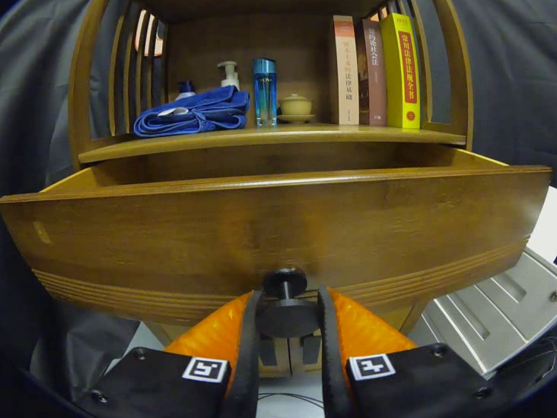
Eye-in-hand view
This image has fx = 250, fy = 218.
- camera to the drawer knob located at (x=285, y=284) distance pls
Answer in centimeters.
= 14
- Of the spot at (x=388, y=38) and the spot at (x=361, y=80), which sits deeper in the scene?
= spot at (x=361, y=80)
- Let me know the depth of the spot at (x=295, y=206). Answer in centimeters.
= 14
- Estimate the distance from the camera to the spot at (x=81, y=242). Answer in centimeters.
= 14
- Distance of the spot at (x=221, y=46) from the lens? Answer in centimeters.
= 49
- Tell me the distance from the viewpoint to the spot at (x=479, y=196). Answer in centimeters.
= 14
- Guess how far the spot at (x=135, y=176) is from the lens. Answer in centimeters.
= 38
